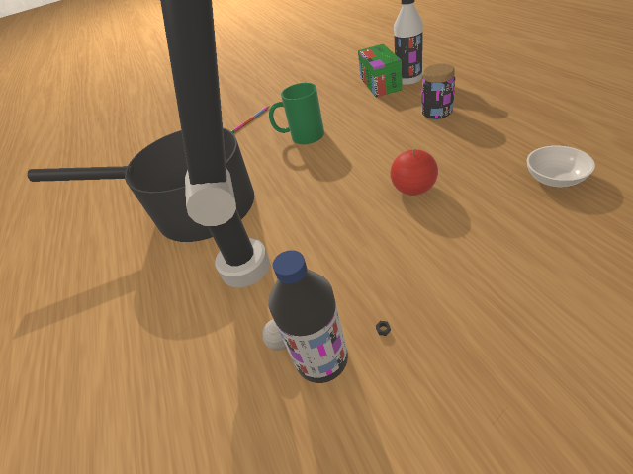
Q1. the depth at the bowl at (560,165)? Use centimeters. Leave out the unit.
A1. 64.1

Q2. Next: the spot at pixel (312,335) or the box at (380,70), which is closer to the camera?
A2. spot at pixel (312,335)

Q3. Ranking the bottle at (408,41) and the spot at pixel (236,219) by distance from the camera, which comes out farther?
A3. bottle at (408,41)

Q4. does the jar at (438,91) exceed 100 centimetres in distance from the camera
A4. No

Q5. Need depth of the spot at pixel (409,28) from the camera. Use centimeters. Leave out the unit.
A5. 86.6

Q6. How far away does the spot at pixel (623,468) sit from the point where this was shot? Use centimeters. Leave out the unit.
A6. 35.0

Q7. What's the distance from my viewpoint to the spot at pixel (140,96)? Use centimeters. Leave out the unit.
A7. 122.3

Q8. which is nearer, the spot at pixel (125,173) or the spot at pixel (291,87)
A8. spot at pixel (125,173)

